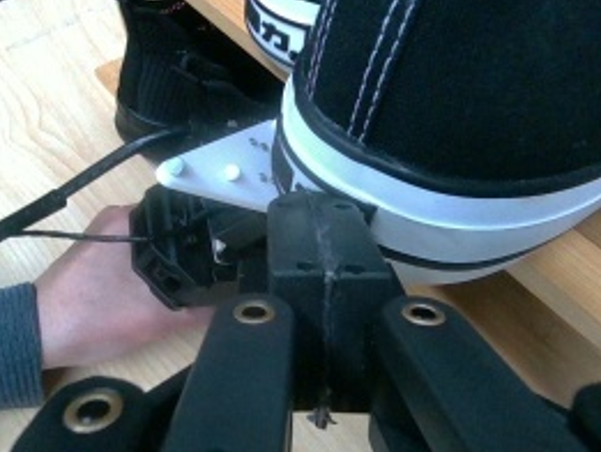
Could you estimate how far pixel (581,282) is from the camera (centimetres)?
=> 14.2 cm
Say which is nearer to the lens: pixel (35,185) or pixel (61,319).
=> pixel (61,319)
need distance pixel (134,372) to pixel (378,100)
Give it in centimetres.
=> 26.5 cm
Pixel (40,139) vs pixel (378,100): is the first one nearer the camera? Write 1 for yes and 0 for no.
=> 0
